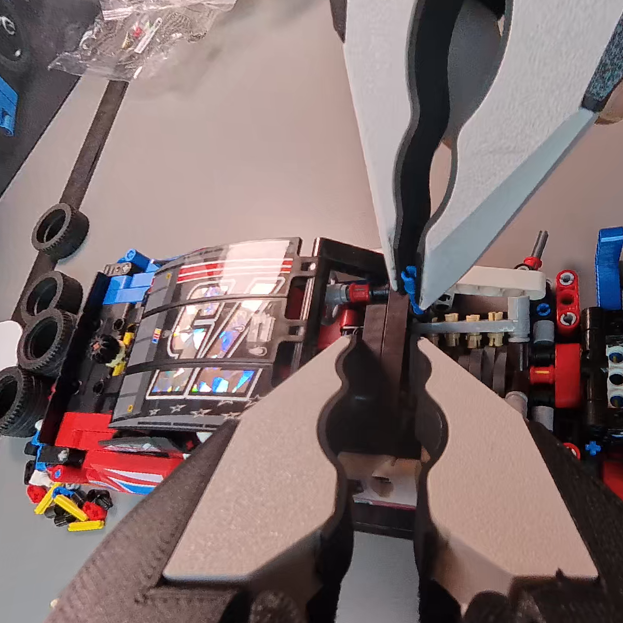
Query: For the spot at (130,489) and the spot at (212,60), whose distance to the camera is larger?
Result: the spot at (212,60)
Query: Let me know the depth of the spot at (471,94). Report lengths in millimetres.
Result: approx. 129 mm
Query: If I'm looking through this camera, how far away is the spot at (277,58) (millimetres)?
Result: approx. 352 mm
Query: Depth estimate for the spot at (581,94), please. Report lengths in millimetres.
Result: approx. 81 mm
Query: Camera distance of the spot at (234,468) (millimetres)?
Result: approx. 82 mm
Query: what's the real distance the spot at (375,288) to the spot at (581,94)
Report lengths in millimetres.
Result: approx. 89 mm
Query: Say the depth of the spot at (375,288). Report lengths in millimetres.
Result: approx. 158 mm
